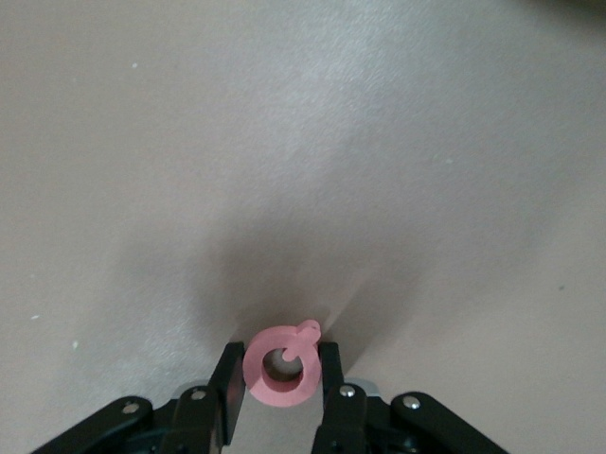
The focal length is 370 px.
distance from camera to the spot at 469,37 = 14.6 centimeters.
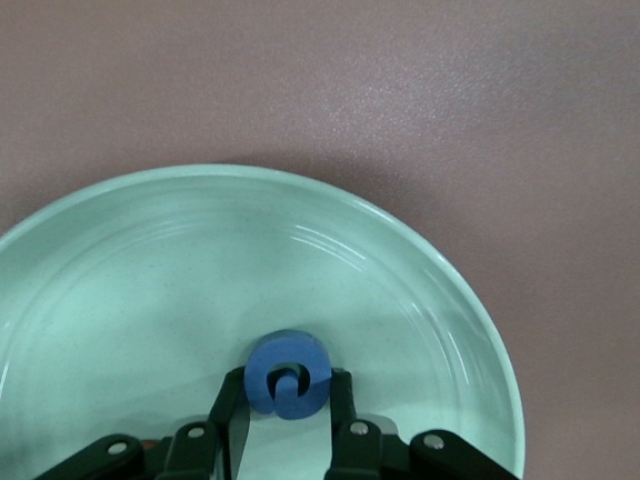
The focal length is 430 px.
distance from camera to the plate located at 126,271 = 14.7 centimeters.
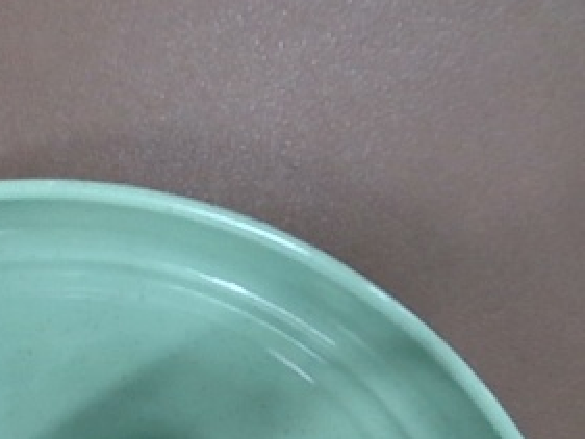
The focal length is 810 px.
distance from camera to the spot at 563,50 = 16.8 centimeters.
